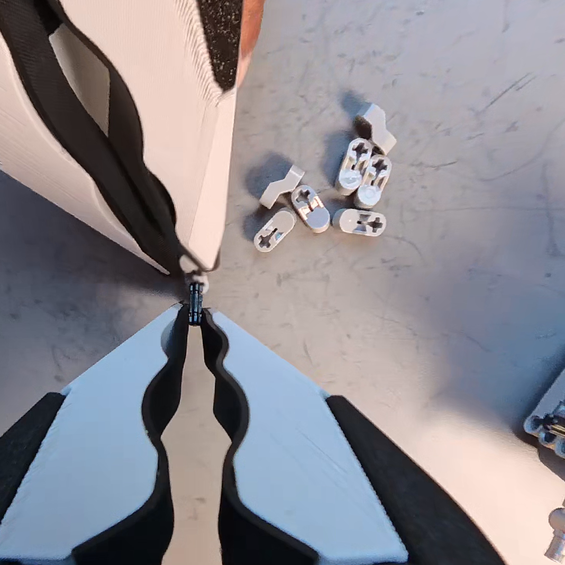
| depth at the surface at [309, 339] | 0.163 m |
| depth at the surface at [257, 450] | 0.078 m |
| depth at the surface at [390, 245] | 0.161 m |
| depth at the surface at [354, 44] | 0.153 m |
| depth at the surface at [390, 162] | 0.153 m |
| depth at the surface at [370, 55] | 0.154 m |
